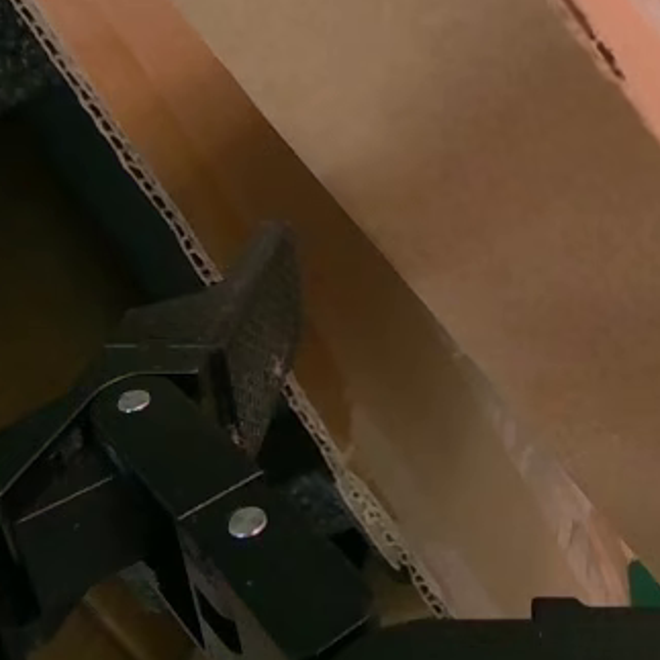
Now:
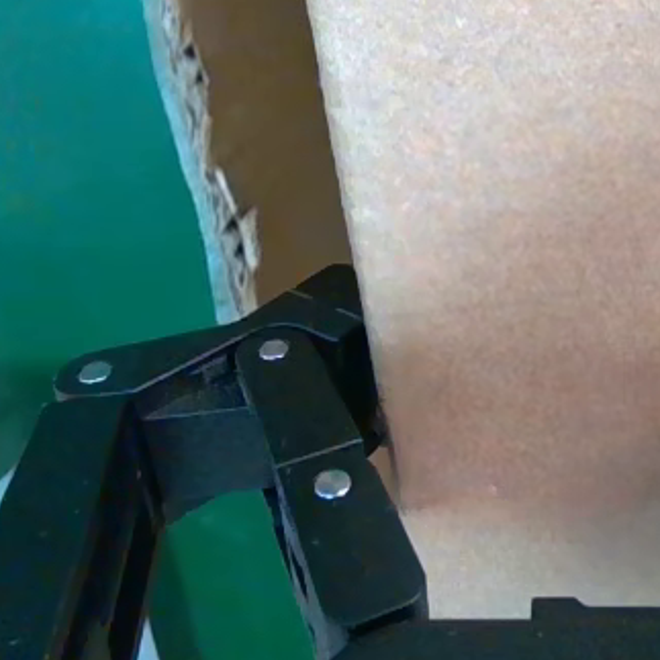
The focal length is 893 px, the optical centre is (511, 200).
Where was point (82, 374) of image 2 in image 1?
on the gripper
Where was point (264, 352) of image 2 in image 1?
on the gripper
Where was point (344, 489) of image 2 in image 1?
on the gripper
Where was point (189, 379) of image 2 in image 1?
on the gripper
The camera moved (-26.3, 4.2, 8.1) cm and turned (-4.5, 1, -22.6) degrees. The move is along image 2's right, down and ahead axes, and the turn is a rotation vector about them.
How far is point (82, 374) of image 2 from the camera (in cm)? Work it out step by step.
In image 1: it moves with the camera, so can't triangulate
Depth ≈ 11.5 cm
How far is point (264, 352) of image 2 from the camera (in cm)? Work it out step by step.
In image 1: it moves with the camera, so can't triangulate
Depth ≈ 11.9 cm
